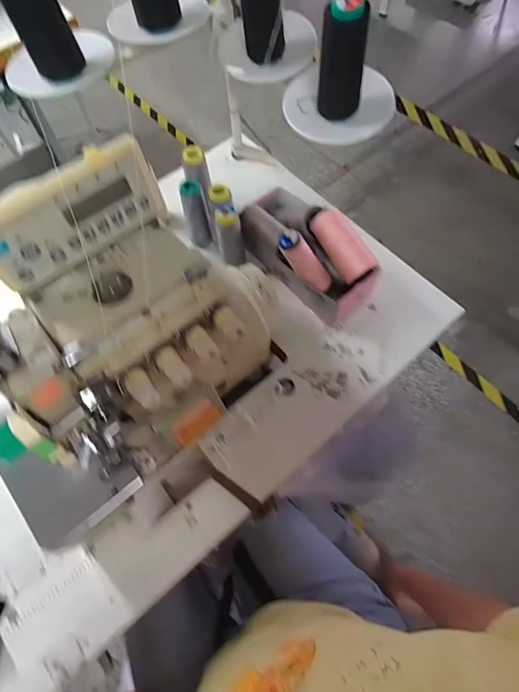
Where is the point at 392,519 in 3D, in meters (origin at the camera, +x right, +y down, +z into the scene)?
(0.404, 0.527, 1.148)

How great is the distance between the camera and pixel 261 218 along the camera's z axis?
0.532 meters

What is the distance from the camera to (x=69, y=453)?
1.137 feet

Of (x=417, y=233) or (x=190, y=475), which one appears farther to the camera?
(x=417, y=233)

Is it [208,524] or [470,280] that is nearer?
[208,524]

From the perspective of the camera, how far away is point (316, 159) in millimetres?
1837

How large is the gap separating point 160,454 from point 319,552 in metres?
0.353

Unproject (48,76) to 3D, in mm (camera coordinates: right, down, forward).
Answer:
(-244, -312, 437)

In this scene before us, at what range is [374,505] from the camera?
45.71 inches

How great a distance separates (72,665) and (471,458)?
1.238m

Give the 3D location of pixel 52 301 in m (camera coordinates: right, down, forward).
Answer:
(-0.189, -0.040, 0.345)

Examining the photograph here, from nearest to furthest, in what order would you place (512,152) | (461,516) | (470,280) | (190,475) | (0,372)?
(0,372)
(190,475)
(461,516)
(470,280)
(512,152)

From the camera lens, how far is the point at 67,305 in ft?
1.131

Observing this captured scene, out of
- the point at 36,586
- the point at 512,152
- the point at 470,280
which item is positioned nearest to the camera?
the point at 36,586

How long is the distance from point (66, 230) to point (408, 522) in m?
1.204

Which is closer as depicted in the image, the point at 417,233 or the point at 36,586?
the point at 36,586

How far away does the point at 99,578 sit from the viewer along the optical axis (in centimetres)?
43.7

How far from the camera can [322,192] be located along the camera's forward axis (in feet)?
6.207

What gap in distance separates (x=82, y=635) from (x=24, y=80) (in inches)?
24.53

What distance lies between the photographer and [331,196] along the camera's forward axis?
1889 mm

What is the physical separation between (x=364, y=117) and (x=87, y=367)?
407 mm

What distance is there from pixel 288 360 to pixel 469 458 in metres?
1.021

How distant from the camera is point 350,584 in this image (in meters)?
0.536
